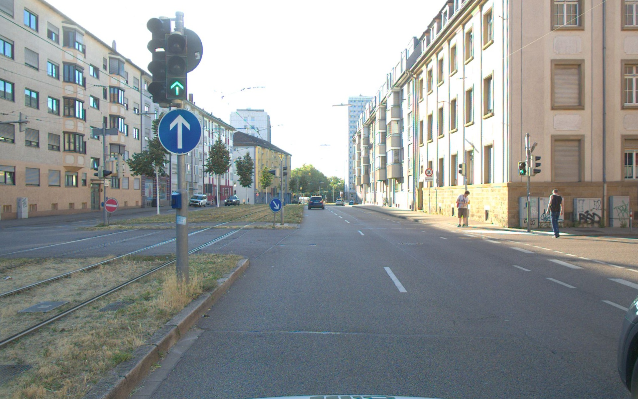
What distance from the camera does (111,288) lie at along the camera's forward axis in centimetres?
854

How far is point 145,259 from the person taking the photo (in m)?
12.5

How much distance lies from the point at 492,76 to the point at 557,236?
10.2 m

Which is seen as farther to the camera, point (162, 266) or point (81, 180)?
point (81, 180)

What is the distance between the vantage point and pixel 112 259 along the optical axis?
1192 cm

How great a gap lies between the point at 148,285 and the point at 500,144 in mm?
21296

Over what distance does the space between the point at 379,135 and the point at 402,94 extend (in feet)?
40.2

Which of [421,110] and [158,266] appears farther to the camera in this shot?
[421,110]

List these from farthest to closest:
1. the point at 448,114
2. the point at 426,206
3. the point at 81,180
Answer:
the point at 81,180 > the point at 426,206 > the point at 448,114

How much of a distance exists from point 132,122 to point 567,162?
49.1m

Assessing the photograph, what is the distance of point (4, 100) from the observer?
36.3 m

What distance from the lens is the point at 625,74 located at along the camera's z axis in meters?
25.5

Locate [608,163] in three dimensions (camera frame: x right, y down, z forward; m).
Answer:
(13.34, -1.48, 25.20)

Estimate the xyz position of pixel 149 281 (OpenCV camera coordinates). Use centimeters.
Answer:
(-293, 135, 898)

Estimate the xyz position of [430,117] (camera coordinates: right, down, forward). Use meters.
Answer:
(8.24, -5.80, 41.52)

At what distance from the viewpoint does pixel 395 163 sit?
5379 centimetres

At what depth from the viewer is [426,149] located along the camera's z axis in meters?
42.0

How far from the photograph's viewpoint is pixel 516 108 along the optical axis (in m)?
25.2

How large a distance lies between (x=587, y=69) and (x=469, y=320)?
73.5 feet

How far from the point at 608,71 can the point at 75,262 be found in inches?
948

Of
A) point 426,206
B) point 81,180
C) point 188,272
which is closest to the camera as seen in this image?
point 188,272

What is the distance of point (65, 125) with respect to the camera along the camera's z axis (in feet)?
146

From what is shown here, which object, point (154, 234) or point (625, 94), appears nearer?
point (154, 234)
